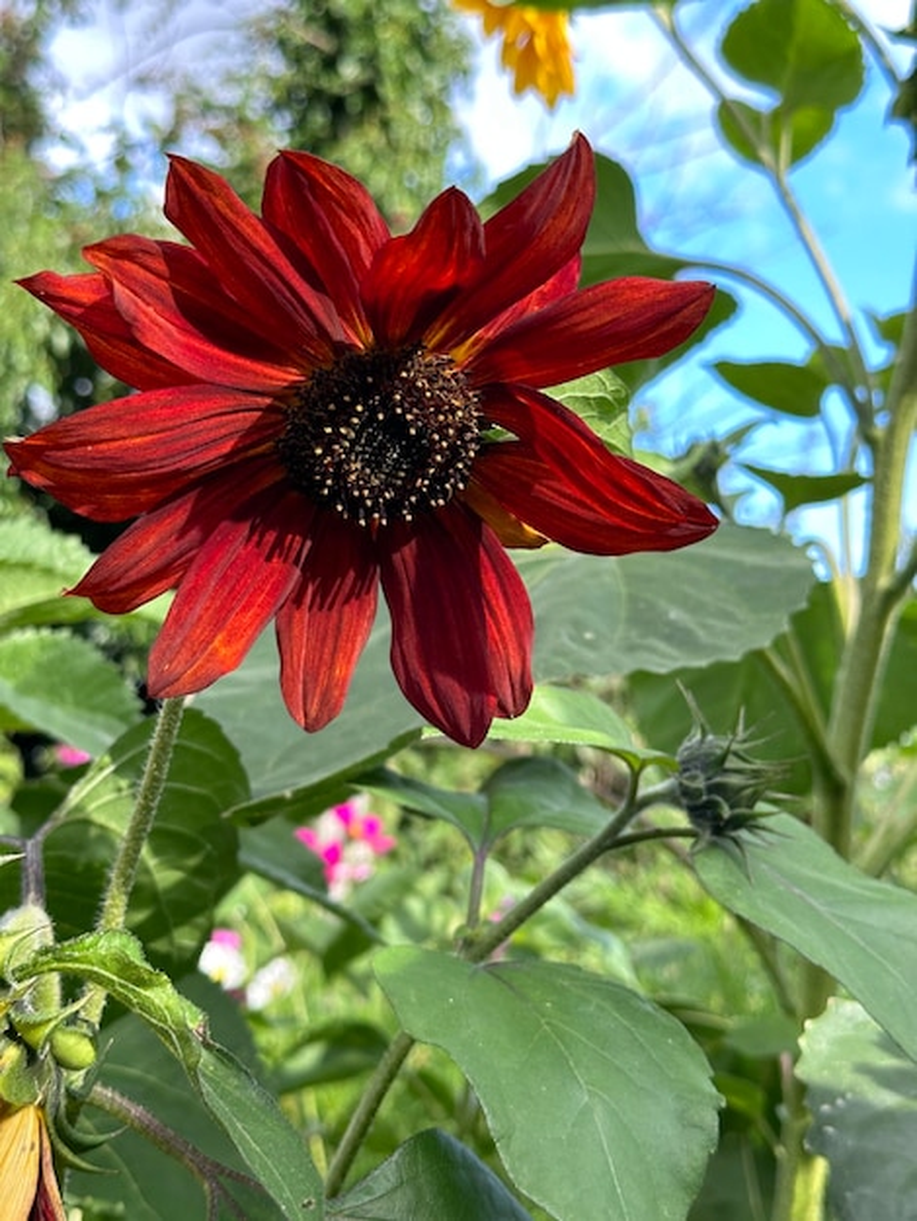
Jaw opening for the flower disk florets? A rough figure will do. Write numbers in words.

Four centimetres

What's the 3D distance the flower disk florets seen at (383, 433) to the thick plant stem seen at (137, 835)? A rough figure will do. Write numbers in words.

Ten centimetres

Looking at this photo, what's the depth of the blurred pink flower seen at (346, 843)? A rough figure will do. Write numbers in words.

One hundred thirty-five centimetres

Tell me how wide the blurred pink flower seen at (346, 843) is. A rough figure will do. Write numbers in words.

Six centimetres

